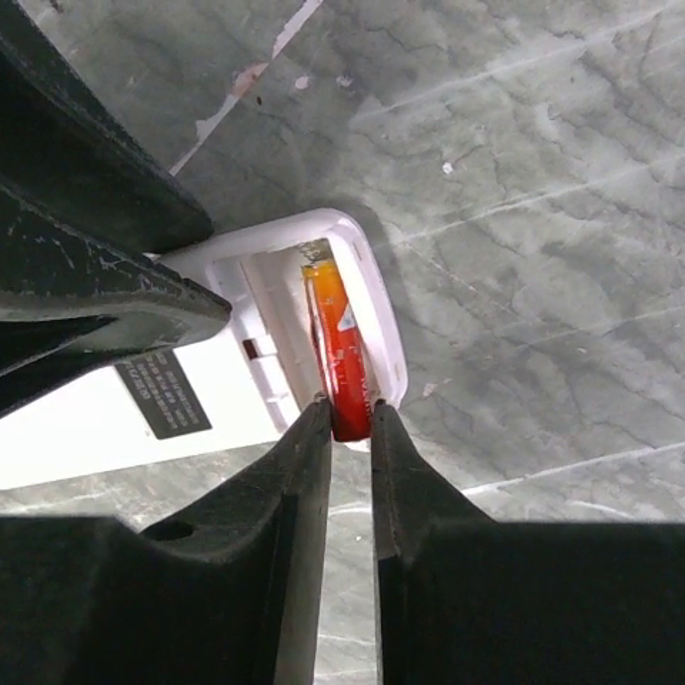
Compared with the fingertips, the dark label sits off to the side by 5.0cm left.
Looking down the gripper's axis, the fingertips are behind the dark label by 1.1cm.
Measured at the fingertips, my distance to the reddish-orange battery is 2.4cm.
